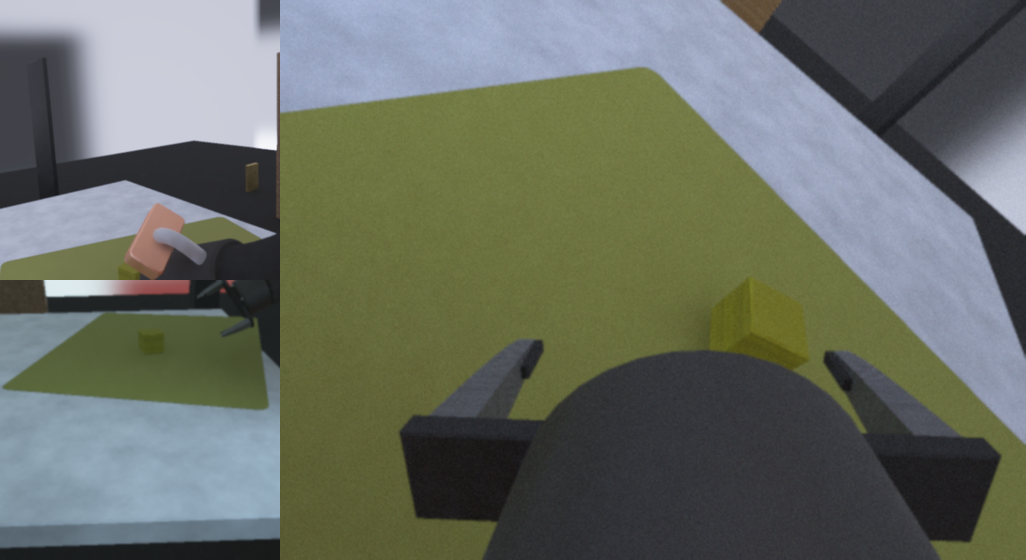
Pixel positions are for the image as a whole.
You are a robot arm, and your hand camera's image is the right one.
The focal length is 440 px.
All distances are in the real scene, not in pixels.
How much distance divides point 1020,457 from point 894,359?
0.146 metres

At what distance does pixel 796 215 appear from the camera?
0.412 meters

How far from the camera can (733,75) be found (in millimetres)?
539

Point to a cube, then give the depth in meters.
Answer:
[759, 325], 0.229 meters

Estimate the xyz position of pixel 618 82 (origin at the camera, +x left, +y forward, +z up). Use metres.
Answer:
(0.029, 0.379, 0.169)

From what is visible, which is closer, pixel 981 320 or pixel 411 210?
pixel 411 210

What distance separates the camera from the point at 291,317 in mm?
158

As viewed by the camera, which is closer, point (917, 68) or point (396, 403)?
point (396, 403)

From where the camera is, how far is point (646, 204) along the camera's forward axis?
0.998 ft

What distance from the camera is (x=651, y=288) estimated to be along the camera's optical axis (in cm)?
26.1

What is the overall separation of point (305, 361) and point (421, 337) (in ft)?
0.122

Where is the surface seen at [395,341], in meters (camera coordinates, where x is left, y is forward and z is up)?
(0.100, 0.172, -0.024)

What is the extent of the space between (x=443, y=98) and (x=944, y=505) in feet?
0.953

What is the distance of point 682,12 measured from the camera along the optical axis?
1.875 ft

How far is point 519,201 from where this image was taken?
0.803 feet

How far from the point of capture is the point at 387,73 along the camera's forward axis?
0.815 feet

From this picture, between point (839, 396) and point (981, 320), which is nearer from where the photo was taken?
point (839, 396)

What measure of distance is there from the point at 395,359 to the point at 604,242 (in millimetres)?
127
